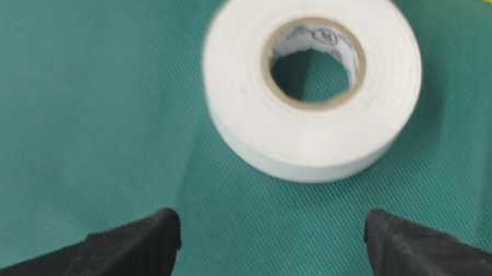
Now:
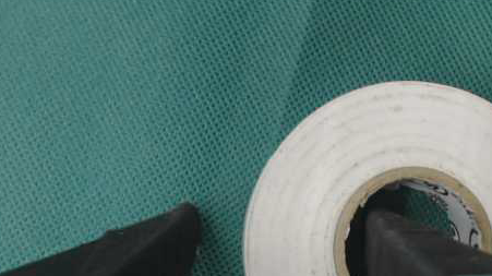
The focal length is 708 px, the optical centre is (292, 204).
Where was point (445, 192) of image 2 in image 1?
[336, 39]
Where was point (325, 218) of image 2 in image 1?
[255, 46]
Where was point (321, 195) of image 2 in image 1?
[252, 33]
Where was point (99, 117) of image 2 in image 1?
[115, 13]
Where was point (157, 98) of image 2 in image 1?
[151, 2]
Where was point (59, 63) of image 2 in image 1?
out of view
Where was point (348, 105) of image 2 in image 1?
out of view
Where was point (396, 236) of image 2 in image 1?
on the gripper
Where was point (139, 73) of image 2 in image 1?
out of view
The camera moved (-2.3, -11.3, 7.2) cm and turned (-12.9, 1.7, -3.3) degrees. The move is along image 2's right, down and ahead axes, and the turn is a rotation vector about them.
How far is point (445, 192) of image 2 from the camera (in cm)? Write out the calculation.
In image 1: (336, 39)
Lens distortion: small
Corrected for the turn = (336, 39) rotated by (12.9, -1.7, 3.3) degrees = (333, -139)
Shift in y = -139 − 192 = -331 px
Pixels from centre = -139 − 204 = -343 px
Depth = (focal length × move down − pixels from centre × move ahead) ÷ shift = (708 × (-11.3) − (-343) × 7.2) ÷ (-331) = (-8000.4 − (-2469.6)) ÷ (-331) = -5530.8 ÷ (-331) = 16.7 cm
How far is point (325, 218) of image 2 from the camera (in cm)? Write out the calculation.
In image 1: (255, 46)
Lens distortion: small
Corrected for the turn = (255, 46) rotated by (12.9, -1.7, 3.3) degrees = (245, -137)
Shift in y = -137 − 218 = -355 px
Pixels from centre = -137 − 204 = -341 px
Depth = (focal length × move down − pixels from centre × move ahead) ÷ shift = (708 × (-11.3) − (-341) × 7.2) ÷ (-355) = (-8000.4 − (-2455.2)) ÷ (-355) = -5545.2 ÷ (-355) = 15.6 cm
